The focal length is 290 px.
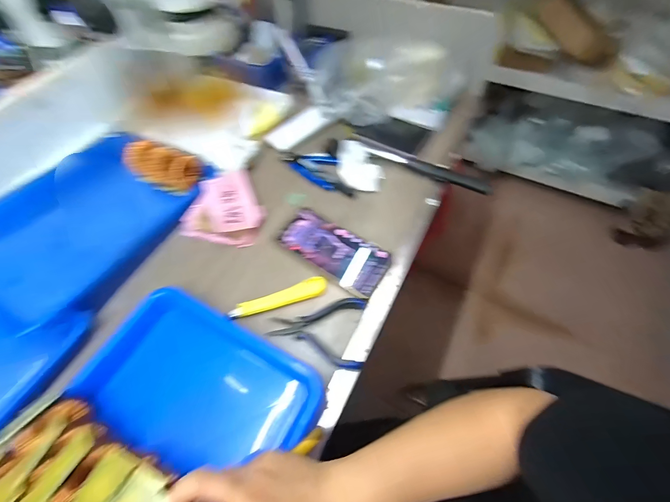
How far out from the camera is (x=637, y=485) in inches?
9.21

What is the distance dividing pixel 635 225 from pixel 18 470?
5.335 ft

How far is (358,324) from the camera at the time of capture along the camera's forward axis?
35.9 cm

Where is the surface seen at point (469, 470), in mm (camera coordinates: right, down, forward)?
(109, 177, 236)

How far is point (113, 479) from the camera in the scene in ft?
0.817

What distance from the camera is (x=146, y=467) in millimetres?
258

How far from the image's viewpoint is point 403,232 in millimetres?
428

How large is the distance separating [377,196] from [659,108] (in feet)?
3.590

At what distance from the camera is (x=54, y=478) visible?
260 mm

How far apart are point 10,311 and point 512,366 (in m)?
1.110

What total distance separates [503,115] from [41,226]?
4.714 feet

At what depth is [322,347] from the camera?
0.350 metres

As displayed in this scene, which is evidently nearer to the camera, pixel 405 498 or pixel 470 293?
pixel 405 498

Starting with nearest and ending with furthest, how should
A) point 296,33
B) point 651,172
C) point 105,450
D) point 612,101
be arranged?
point 105,450 < point 296,33 < point 612,101 < point 651,172

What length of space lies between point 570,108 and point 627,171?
325mm

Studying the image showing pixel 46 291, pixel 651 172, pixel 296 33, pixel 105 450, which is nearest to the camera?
pixel 105 450

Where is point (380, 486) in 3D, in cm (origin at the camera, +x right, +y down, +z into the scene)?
(3.6, 18.9, 23.4)

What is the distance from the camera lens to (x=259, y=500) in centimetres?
20.9

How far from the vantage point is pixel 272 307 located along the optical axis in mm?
373

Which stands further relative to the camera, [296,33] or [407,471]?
[296,33]

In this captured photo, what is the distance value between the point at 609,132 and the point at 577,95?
0.187 m

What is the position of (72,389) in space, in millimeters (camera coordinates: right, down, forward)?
(-278, 147, 310)
